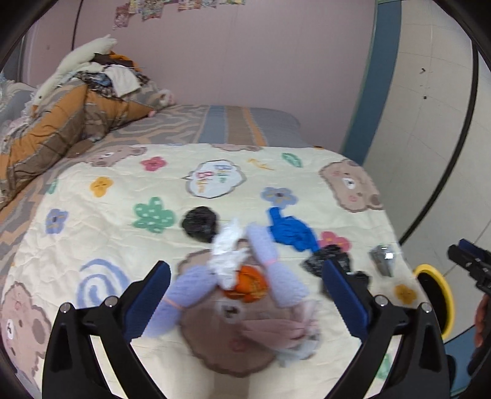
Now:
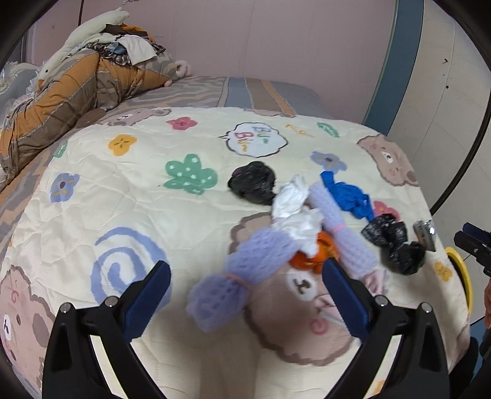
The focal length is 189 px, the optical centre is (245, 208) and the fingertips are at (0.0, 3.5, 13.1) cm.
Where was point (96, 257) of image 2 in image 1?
[80, 280]
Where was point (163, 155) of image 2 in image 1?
[132, 198]
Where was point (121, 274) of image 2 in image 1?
[98, 293]
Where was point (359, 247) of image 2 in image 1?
[289, 280]
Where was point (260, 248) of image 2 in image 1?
[189, 280]
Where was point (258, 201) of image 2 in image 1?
[203, 239]
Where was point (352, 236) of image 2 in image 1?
[280, 270]
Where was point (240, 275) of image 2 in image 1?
[173, 299]
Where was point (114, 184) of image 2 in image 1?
[94, 222]
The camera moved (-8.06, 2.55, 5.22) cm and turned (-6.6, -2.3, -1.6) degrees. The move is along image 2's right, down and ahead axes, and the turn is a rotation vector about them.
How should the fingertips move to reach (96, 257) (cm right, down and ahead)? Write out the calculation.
In image 1: (80, 280)
Lens distortion: too large to triangulate
Estimated depth ≈ 17.0 cm
Right of the camera ≈ -18.2 cm
Down from the camera ≈ 6.0 cm
From the fingertips = (right, down, depth) − fingertips = (-18.2, 6.0, 17.0) − (0.0, 3.5, 13.1) = (-18.2, 2.5, 3.9) cm
Would closing now pinch that exact spot? no
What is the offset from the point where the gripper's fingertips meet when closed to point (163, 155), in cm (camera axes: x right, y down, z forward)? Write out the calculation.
In image 1: (132, 198)
Lens distortion: too large to triangulate
Estimated depth ≈ 30.9 cm
Right of the camera ≈ -15.0 cm
Down from the camera ≈ -9.6 cm
From the fingertips = (right, down, depth) − fingertips = (-15.0, -9.6, 30.9) − (0.0, 3.5, 13.1) = (-15.0, -13.1, 17.8) cm
Would closing now pinch that exact spot? no
